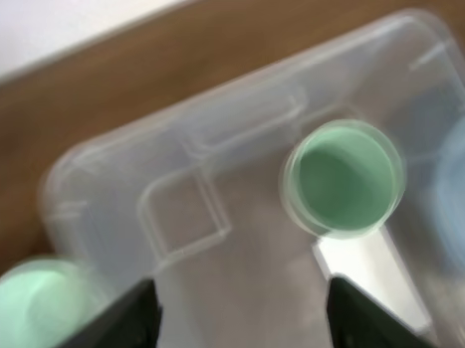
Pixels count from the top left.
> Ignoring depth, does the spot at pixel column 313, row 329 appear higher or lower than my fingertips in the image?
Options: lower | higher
lower
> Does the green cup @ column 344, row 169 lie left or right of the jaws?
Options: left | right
right
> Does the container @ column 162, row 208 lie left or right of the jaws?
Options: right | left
left
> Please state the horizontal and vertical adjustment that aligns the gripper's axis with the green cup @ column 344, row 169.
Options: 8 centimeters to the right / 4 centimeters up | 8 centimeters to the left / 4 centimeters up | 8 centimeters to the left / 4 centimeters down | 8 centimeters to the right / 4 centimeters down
8 centimeters to the right / 4 centimeters down
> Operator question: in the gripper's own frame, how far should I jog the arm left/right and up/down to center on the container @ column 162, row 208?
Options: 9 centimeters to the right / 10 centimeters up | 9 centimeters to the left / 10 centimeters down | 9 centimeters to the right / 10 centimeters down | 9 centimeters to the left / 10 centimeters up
9 centimeters to the left / 10 centimeters down
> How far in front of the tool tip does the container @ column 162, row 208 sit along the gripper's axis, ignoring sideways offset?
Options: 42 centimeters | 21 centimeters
21 centimeters
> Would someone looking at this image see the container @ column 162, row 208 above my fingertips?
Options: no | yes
yes
